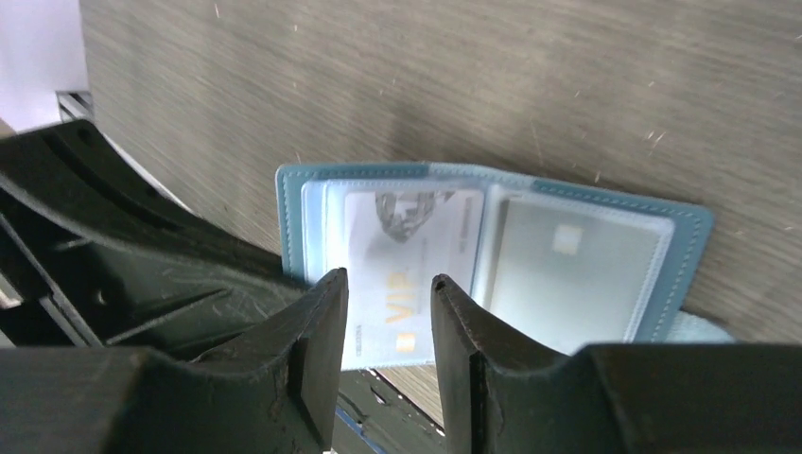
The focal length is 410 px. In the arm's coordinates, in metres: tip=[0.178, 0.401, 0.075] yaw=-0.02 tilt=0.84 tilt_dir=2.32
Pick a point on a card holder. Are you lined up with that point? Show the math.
Card holder: pixel (572, 255)
Where the gripper would land, going straight down: (411, 269)
Offset right in the image ≈ 0.050 m
Offset up in the image ≈ 0.006 m
Image right, in the arm's axes = (cos(yaw), sin(yaw)) = (cos(-0.02), sin(-0.02)) = (1.000, -0.020)
Image up, in the arm's axes = (-sin(yaw), cos(yaw)) = (0.020, 1.000)
Move = offset right × image right + offset up × image up = 0.050 × (1.000, -0.020) + 0.006 × (0.020, 1.000) = (0.050, 0.005) m
New position = tip + move = (0.178, 0.401) + (0.050, 0.005) = (0.228, 0.406) m
Distance to move = √(0.050² + 0.005²) = 0.050 m
Lined up (within 0.02 m)? 0.050 ≥ 0.02, so no
